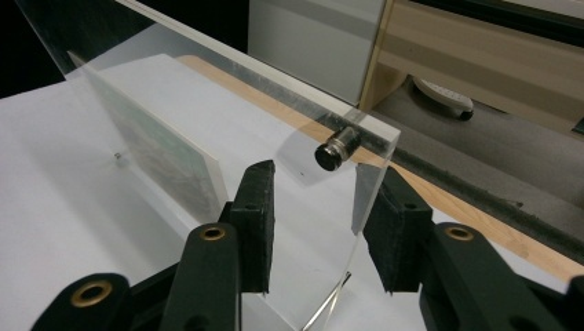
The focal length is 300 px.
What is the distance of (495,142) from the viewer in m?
1.536

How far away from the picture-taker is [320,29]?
56.48 inches

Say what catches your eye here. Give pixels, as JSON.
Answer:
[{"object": "metal corner standoff", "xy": [338, 145]}]

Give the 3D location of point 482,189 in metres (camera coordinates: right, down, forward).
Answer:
(0.830, 0.106, 1.292)

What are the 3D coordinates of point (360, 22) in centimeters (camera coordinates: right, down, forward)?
(30.2, -62.5, 131.2)

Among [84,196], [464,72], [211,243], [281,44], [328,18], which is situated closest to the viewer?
[211,243]

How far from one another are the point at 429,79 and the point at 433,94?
0.440 meters

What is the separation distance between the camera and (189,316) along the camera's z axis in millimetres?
48

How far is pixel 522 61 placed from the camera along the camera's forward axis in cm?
104.4

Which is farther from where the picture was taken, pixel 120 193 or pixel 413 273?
pixel 120 193

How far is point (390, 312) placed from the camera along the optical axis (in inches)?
10.75

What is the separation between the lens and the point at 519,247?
0.361 meters

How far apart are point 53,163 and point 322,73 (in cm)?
135.6

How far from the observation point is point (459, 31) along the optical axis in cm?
112.2

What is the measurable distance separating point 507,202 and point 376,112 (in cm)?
74.5

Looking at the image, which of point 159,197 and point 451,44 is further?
point 451,44

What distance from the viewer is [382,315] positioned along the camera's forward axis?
0.890 feet

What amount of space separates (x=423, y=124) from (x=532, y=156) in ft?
1.758
